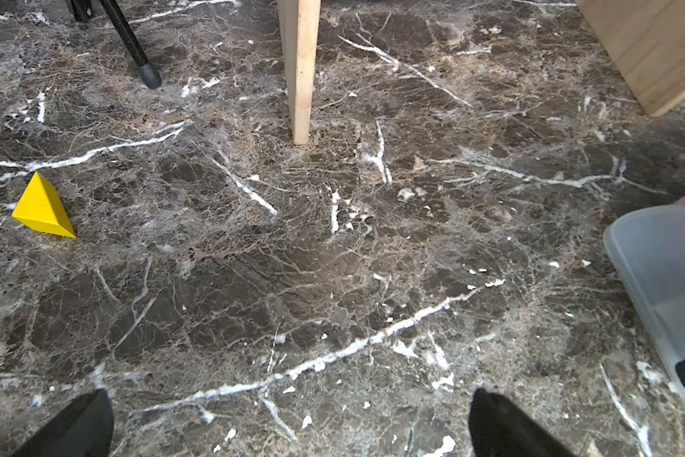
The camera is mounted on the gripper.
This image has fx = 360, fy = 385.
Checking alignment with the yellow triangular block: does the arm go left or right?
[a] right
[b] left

b

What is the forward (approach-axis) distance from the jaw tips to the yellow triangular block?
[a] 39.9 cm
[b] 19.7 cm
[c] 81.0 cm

b

